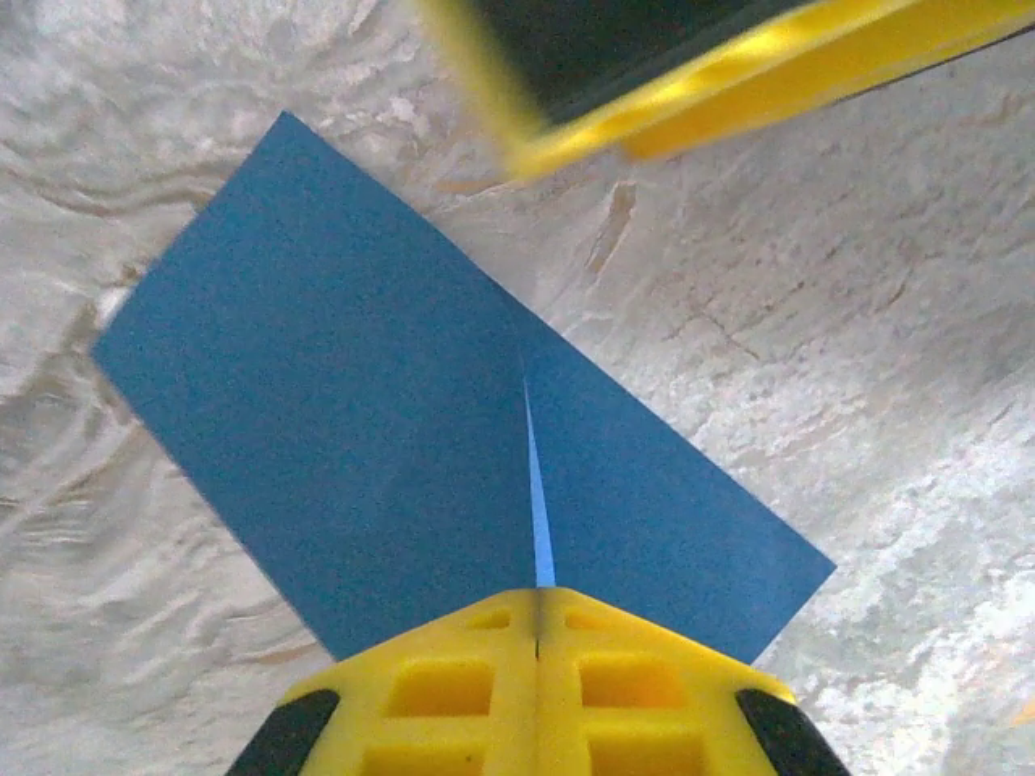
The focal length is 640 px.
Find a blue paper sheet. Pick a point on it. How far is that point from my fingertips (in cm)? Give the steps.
Where the fingertips would meet: pixel (534, 627), depth ≈ 9.3 cm
Blue paper sheet: pixel (411, 451), depth ≈ 15.9 cm
Ahead = object depth − fingertip depth = 15.9 − 9.3 = 6.6 cm
Right of the fingertips ≈ -3.0 cm
Down from the fingertips ≈ -1.9 cm
Total distance = √(ahead² + right² + down²) = √(6.6² + (-3.0)² + (-1.9)²) = 7.5 cm
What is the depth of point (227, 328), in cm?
18.0
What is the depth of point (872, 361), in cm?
14.0
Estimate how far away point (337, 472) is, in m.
0.163
